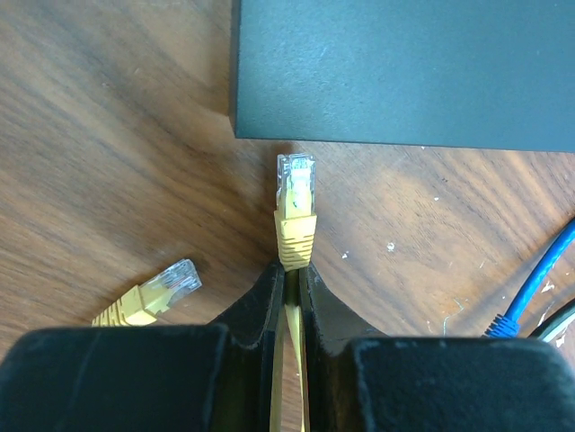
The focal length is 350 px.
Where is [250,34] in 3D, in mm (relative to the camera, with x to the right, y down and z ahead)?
(-10, -44, 83)

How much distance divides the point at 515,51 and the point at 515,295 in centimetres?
13.7

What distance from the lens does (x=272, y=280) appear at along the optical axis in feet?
0.37

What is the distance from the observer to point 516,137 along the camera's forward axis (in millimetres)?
115

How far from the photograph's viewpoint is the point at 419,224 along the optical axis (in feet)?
0.52

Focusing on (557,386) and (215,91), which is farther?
(215,91)

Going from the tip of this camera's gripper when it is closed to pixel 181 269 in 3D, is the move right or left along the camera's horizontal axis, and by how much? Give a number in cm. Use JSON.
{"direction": "left", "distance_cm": 4.2}

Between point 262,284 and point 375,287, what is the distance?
0.08 m

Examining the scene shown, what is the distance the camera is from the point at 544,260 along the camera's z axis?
0.600 ft

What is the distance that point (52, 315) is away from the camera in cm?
13.8

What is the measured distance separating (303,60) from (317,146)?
0.04 metres

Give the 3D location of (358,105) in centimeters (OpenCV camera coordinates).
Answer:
(1.7, -3.1, 9.6)

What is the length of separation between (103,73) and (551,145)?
0.14 meters

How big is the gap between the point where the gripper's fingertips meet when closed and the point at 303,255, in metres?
0.02

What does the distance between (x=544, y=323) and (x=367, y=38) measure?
0.21m

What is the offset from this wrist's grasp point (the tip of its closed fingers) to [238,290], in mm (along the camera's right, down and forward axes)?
(-23, 12, 3)

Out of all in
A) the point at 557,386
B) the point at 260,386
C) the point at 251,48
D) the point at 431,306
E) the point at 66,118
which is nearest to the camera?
the point at 557,386

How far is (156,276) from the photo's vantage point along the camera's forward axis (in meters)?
0.14

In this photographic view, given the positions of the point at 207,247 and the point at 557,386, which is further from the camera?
the point at 207,247

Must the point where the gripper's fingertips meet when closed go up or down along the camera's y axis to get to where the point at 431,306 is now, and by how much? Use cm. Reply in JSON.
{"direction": "down", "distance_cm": 2.8}

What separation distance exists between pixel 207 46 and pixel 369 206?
0.08m

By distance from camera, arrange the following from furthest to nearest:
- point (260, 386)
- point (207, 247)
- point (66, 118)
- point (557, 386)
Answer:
1. point (207, 247)
2. point (66, 118)
3. point (260, 386)
4. point (557, 386)

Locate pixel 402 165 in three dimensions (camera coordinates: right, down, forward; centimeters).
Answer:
(4.3, -2.2, 14.1)

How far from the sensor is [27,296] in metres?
0.13

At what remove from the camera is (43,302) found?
0.439ft

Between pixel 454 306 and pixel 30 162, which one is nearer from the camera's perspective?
pixel 30 162

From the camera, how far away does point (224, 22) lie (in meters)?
0.10
